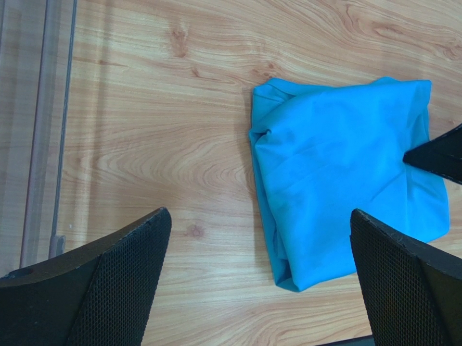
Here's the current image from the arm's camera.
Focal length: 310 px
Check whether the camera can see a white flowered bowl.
No.

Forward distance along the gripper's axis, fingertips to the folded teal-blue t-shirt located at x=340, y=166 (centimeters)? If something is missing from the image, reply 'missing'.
13.0 cm.

